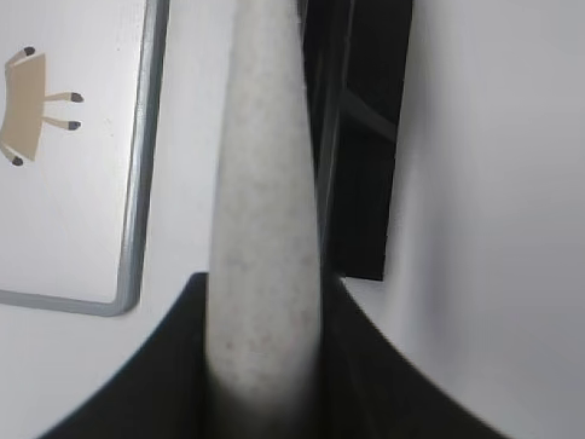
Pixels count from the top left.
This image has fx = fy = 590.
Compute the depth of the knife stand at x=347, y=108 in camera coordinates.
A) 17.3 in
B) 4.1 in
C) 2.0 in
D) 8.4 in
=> D
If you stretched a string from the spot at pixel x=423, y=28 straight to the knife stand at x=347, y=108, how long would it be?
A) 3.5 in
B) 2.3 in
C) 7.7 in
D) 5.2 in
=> D
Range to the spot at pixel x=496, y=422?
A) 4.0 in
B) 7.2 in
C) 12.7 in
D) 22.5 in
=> C
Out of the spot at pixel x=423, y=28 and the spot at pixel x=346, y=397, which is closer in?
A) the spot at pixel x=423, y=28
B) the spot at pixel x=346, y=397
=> B
